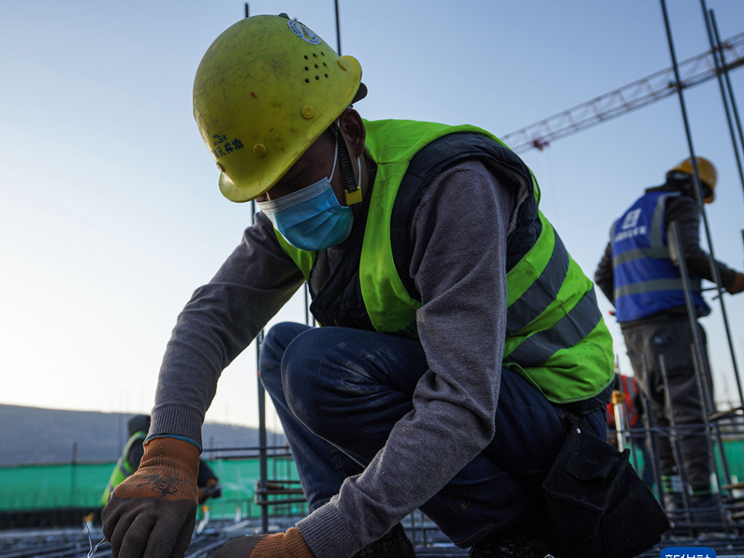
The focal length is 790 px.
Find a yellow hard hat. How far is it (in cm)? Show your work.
Position in the image: (269, 98)
Edges: (218, 184), (310, 29)
Size in the image = √((310 - 218)² + (184 - 29)²) = 180 px
Actual size ≈ 27.8 cm
Distance from the camera = focal length × actual size / size in the image = 790 × 27.8 / 180 = 122.0 cm
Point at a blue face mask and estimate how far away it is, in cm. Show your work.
Position in the image: (312, 215)
Edges: (273, 224), (351, 208)
Size in the image = √((351 - 273)² + (224 - 208)²) = 80 px
Actual size ≈ 12.6 cm
Distance from the camera = focal length × actual size / size in the image = 790 × 12.6 / 80 = 124.4 cm
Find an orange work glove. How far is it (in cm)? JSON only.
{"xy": [153, 515], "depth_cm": 102.1}
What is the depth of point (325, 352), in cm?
120.4
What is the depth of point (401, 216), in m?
1.197
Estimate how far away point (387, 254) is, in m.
1.192
